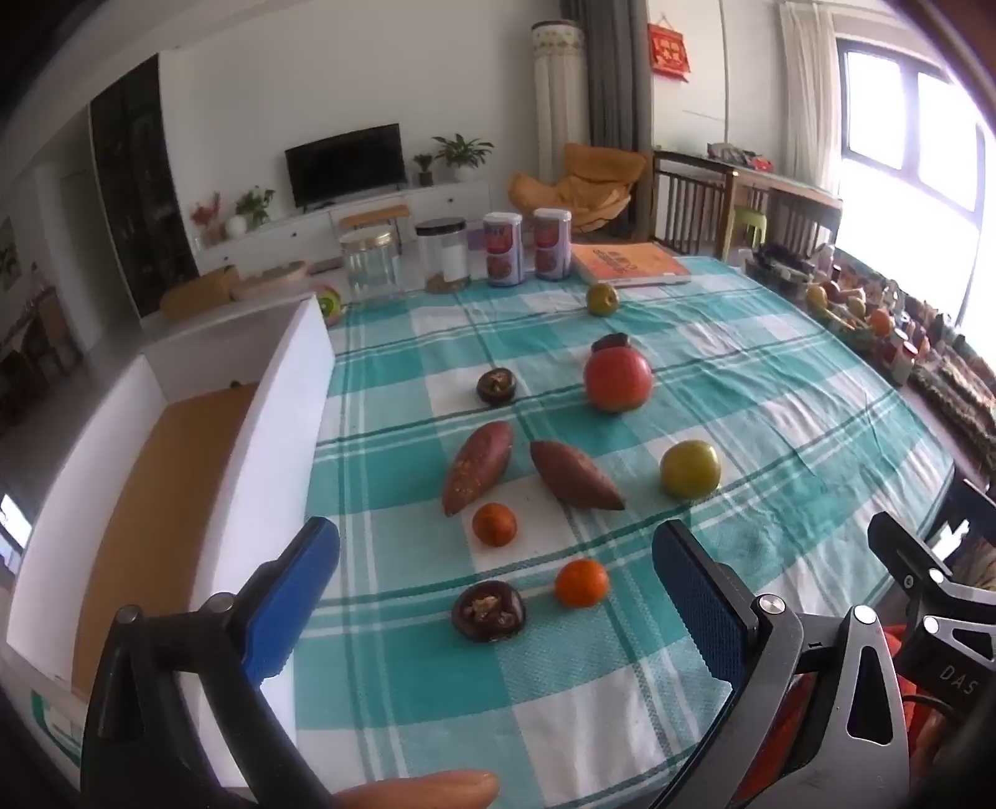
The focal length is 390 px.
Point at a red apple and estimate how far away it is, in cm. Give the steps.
Position in the image: (617, 374)
Edges: (612, 347), (625, 411)
Size in the image = √((625 − 612)² + (411 − 347)²) = 65 px
Real size ≈ 6.1 cm
Depth = focal length × real size / size in the image = 390 × 6.1 / 65 = 36.6 cm
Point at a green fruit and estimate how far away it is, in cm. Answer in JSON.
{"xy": [690, 467], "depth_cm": 26.8}
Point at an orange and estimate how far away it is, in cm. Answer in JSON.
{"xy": [582, 580], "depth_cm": 22.1}
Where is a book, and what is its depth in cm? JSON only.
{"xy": [620, 265], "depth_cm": 61.9}
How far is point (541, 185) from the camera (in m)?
1.93
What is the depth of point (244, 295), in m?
2.17
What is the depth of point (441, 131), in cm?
225.0
